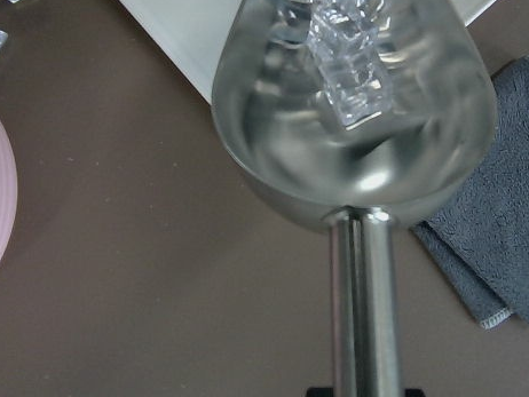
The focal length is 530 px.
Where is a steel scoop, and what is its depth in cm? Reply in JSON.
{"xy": [362, 182], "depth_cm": 13.3}
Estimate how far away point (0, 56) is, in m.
0.34
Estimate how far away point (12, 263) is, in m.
0.32
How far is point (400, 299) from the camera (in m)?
0.32
